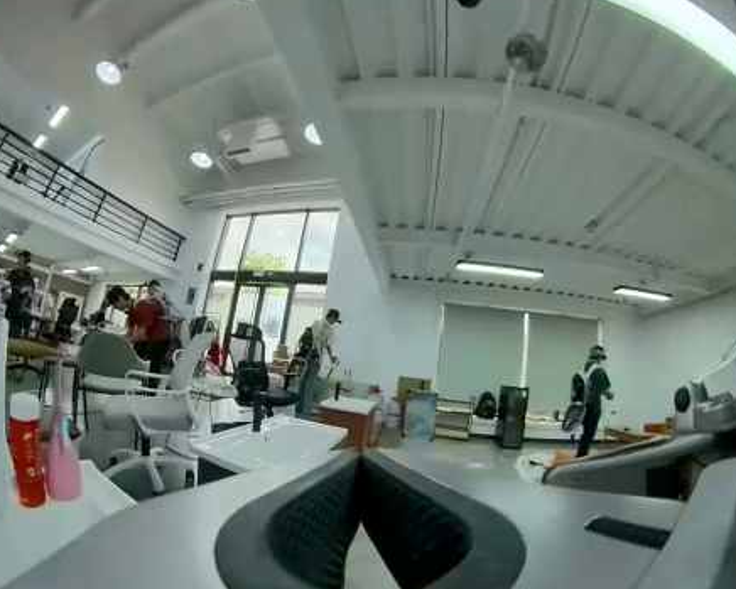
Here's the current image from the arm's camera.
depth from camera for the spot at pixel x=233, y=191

The depth is 562.3 cm.

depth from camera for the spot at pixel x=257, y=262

The depth is 590.0 cm.

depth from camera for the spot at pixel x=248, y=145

The depth is 452.9 cm.

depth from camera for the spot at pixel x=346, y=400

The depth is 225.7 cm.

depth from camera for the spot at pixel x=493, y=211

The depth is 271.0 cm.

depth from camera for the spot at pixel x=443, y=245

The depth is 321.2 cm.

